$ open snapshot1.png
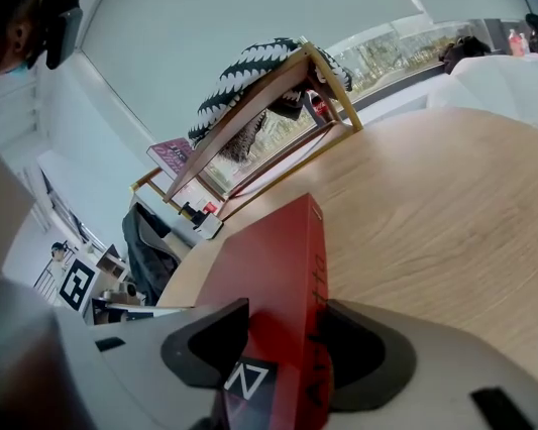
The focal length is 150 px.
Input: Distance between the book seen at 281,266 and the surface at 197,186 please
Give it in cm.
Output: 105.6
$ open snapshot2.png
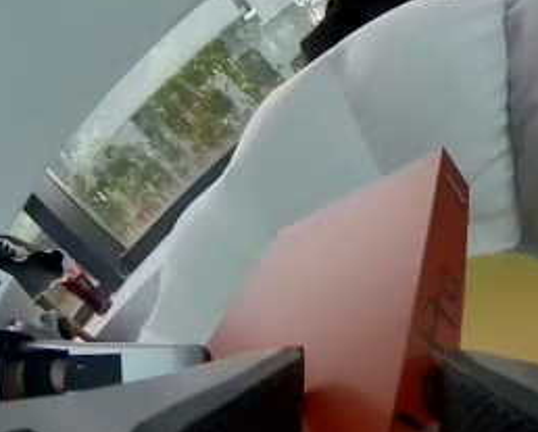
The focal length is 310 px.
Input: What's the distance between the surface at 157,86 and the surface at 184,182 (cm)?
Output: 29.6
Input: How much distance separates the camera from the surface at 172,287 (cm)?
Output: 50.6
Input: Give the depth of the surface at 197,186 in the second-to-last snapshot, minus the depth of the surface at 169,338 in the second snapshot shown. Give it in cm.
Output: 53.3
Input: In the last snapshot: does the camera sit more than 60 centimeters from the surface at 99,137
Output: yes
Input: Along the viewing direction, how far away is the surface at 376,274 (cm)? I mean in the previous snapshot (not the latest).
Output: 9.1
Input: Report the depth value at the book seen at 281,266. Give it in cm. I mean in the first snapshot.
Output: 11.3
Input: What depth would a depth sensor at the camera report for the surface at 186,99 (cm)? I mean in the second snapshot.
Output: 93.7
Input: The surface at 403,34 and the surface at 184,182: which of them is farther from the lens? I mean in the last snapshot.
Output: surface at 184,182
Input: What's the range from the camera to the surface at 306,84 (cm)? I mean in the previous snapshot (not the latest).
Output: 47.6
